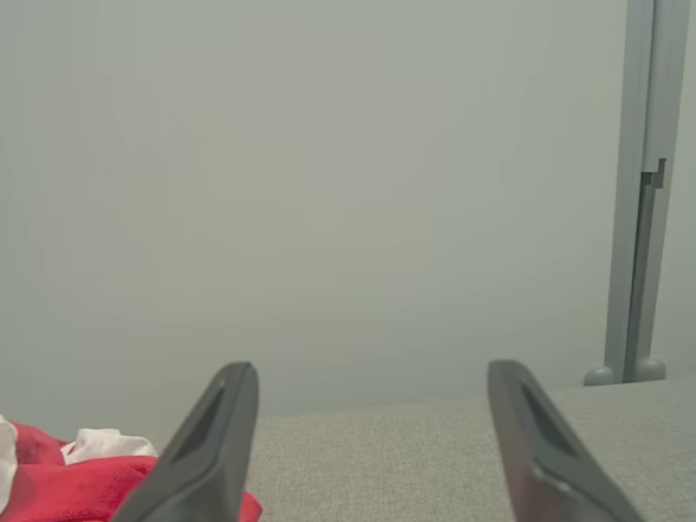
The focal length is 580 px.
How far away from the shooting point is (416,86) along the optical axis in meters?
0.607

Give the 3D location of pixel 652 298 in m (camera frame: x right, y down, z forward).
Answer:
(0.369, 0.045, 0.684)

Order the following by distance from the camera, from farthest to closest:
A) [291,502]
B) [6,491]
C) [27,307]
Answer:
[27,307]
[291,502]
[6,491]

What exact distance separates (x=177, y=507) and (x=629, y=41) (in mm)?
657

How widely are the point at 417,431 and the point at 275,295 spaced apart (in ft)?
1.048

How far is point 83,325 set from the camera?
2.274 feet

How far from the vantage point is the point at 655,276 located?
2.221 ft

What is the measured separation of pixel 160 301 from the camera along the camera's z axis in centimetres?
68.3

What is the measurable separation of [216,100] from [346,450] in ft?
1.280

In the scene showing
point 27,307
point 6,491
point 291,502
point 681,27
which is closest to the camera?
point 6,491

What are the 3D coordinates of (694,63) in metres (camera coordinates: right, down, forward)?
(0.366, -0.210, 0.604)

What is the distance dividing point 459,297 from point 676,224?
0.266 m

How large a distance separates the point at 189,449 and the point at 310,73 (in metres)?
0.564

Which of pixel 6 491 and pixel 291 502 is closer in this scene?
pixel 6 491

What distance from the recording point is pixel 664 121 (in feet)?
2.037

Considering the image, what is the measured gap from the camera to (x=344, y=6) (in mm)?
584

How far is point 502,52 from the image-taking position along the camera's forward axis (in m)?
0.596

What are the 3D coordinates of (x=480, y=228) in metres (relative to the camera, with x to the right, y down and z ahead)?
(0.149, -0.036, 0.654)

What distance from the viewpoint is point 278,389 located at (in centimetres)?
71.6

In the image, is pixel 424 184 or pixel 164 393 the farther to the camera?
pixel 164 393

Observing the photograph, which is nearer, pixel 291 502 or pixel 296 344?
pixel 291 502

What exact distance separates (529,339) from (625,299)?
0.123m

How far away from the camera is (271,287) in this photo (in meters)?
0.677
